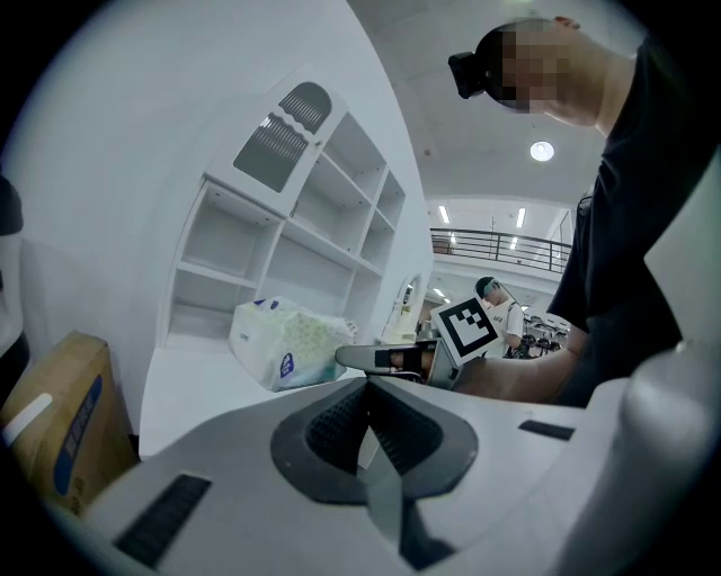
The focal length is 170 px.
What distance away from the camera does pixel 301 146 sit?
0.499 m

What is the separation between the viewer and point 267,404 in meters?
0.065

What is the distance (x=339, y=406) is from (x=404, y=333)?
1907 millimetres

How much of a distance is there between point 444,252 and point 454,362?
540.3cm

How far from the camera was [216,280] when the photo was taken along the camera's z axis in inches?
23.03

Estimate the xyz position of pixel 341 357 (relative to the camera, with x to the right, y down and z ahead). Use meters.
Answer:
(-0.027, 0.087, 0.208)

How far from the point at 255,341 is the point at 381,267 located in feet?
3.301

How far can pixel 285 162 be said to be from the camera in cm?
47.9

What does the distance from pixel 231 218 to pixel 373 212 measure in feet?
2.294

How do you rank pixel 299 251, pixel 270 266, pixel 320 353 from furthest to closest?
pixel 299 251, pixel 270 266, pixel 320 353

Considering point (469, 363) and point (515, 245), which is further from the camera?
point (515, 245)

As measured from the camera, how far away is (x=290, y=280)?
86.9 cm

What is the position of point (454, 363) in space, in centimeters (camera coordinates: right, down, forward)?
(9.0, 7.3, 14.8)

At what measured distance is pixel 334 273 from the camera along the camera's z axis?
3.602 feet

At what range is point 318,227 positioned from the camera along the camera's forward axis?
36.31 inches

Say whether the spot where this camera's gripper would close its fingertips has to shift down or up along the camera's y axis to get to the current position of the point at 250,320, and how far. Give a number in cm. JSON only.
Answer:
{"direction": "up", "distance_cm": 2.1}

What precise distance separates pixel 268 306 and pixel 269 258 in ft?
1.458

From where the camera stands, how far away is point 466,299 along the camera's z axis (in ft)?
0.576

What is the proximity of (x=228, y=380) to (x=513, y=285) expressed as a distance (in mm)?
5006

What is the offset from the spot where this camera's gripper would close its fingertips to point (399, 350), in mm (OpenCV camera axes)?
(33, 15, 72)

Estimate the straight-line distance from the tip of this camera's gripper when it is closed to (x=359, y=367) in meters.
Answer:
0.092

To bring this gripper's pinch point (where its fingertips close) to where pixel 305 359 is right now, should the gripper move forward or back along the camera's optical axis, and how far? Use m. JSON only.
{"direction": "forward", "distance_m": 0.063}

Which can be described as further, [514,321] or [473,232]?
[473,232]

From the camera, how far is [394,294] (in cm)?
177.5

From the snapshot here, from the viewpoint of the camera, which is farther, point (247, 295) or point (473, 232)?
point (473, 232)

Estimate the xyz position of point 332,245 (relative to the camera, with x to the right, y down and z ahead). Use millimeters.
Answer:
(-133, -198, 742)

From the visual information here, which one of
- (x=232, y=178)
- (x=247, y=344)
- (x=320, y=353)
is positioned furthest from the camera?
(x=232, y=178)
